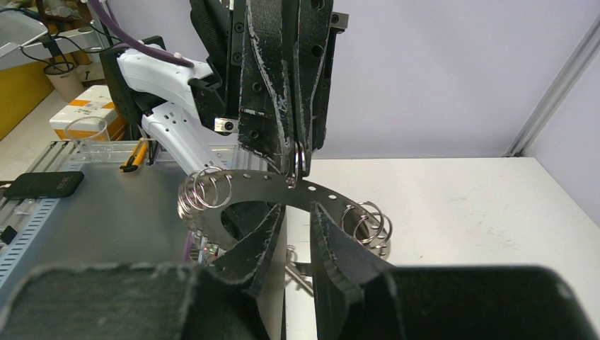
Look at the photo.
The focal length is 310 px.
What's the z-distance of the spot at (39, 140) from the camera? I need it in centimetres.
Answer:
201 cm
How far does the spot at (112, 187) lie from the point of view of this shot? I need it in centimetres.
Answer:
72 cm
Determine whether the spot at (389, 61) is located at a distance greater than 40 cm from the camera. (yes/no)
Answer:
yes
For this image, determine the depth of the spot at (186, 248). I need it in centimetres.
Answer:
60 cm
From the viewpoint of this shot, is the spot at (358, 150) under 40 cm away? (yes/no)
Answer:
no
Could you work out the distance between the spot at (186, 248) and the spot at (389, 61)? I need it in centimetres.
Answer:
60 cm
